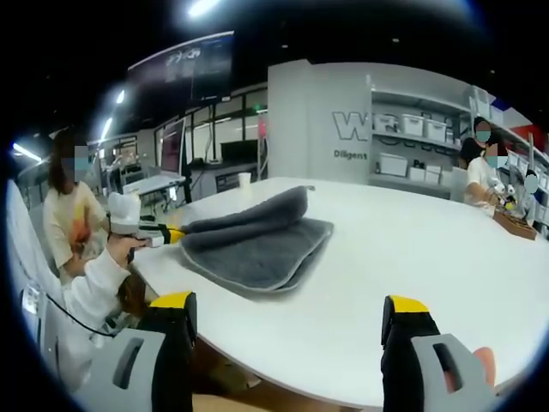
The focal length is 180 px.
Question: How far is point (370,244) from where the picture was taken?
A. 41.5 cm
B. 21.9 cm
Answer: A.

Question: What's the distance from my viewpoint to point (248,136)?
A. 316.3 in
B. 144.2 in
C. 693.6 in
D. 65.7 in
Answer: B.

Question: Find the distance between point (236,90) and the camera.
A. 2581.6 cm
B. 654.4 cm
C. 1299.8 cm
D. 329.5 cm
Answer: D.

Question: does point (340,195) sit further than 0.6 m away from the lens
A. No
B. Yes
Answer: B.

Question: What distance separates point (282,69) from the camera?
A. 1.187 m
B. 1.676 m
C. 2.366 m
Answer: C.

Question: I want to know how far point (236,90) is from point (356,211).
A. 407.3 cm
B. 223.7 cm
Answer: A.

